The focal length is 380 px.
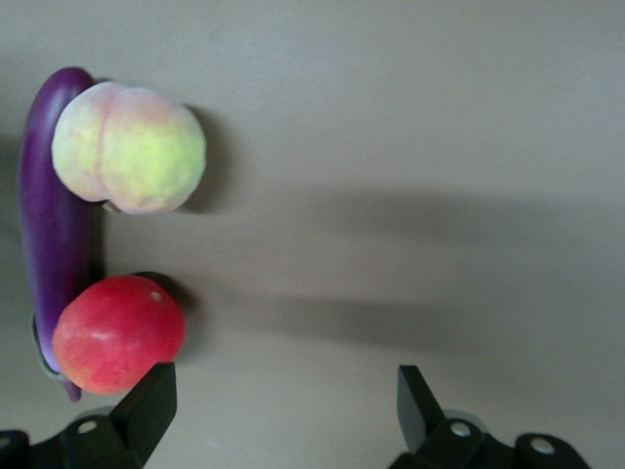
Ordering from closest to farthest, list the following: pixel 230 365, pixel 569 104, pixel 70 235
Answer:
pixel 569 104
pixel 70 235
pixel 230 365

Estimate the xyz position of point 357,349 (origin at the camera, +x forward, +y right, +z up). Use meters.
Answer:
(0.287, 0.033, -0.086)

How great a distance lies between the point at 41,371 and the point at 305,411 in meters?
0.232

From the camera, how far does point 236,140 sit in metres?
0.257

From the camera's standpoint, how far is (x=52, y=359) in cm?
28.4

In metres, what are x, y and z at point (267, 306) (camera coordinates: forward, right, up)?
(0.286, -0.036, -0.053)

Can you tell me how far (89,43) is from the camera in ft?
0.818

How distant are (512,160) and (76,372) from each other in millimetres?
309

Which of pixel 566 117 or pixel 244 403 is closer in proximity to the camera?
pixel 566 117

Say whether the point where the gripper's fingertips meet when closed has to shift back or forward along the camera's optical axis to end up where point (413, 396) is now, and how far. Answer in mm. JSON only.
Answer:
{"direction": "back", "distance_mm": 41}

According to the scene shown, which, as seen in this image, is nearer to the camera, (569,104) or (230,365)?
(569,104)

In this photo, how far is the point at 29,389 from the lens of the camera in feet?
1.089

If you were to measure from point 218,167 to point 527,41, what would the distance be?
0.689 feet

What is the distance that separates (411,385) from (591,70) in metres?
0.222

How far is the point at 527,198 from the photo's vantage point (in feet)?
0.809

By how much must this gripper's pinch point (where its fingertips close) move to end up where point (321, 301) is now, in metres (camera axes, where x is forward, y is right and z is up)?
(0.116, 0.016, 0.011)

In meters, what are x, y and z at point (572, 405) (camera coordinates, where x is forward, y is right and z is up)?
(0.279, 0.192, -0.127)

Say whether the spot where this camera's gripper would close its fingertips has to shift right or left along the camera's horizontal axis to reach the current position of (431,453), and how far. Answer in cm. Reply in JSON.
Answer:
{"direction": "right", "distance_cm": 4.0}

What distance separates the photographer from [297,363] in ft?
0.969

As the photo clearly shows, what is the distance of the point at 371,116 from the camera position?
243 mm

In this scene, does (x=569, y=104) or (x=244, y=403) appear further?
(x=244, y=403)

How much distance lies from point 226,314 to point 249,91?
0.536ft

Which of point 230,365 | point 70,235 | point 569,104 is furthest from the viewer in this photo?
point 230,365

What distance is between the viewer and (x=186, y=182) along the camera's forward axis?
0.712ft

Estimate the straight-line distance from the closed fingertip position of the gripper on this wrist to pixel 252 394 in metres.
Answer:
0.165

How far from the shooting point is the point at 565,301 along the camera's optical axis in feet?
0.855

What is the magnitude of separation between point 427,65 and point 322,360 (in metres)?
0.220
